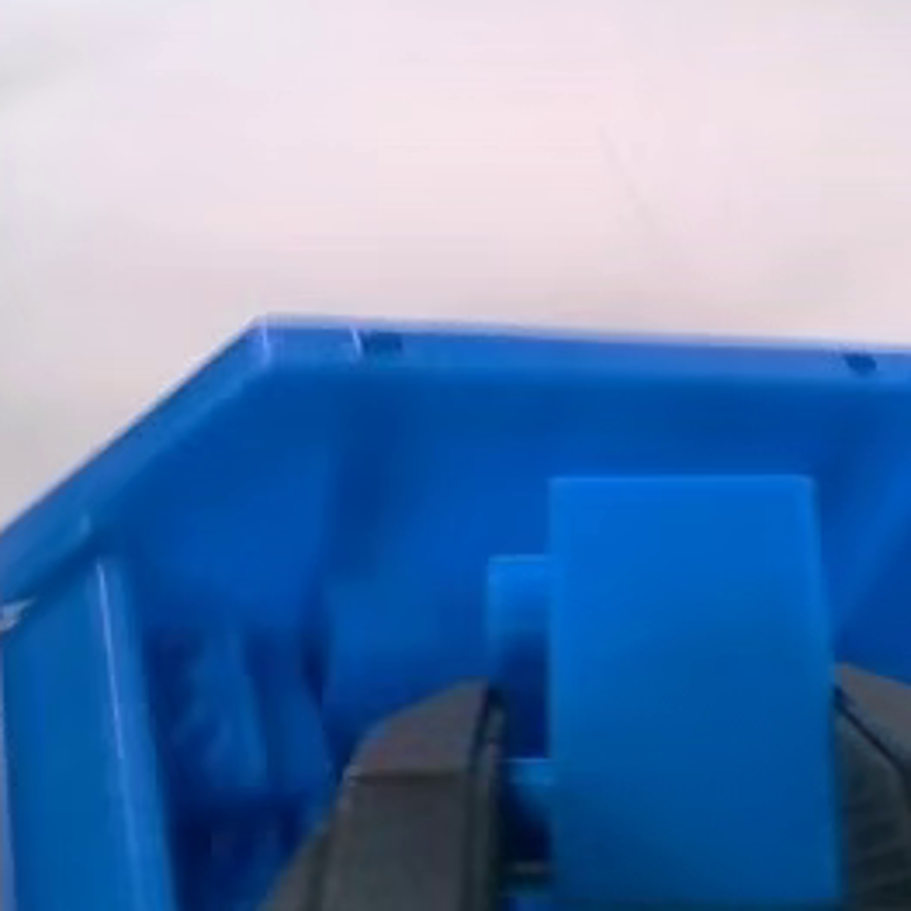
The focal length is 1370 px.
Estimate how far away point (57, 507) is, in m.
0.197
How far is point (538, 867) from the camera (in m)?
0.086
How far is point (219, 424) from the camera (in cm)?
19.0
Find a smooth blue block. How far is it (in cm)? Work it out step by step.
Pixel: (684, 680)
Edge pixels: (549, 692), (829, 692)
Apparent span = 829 − 549 = 280 px
Real span ≈ 1.8 cm
Distance = focal length × real span / apparent span = 1370 × 1.8 / 280 = 8.8 cm
